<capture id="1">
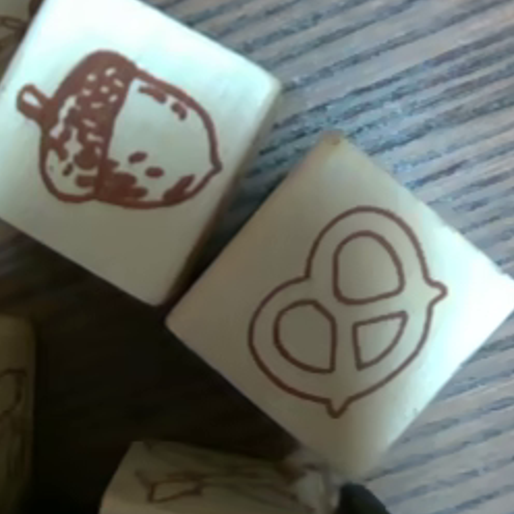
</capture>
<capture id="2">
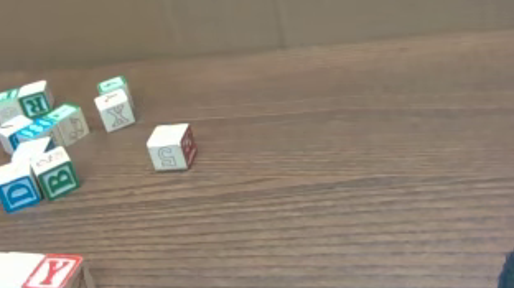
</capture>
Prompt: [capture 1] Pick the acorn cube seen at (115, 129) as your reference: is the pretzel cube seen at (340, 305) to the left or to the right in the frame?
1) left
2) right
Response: 2)

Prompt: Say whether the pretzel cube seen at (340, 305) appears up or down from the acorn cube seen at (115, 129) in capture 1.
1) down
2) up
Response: 1)

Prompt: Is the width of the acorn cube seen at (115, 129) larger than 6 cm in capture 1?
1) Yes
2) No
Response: 2)

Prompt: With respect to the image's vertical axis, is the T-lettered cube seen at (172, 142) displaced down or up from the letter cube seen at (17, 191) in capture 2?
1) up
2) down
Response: 1)

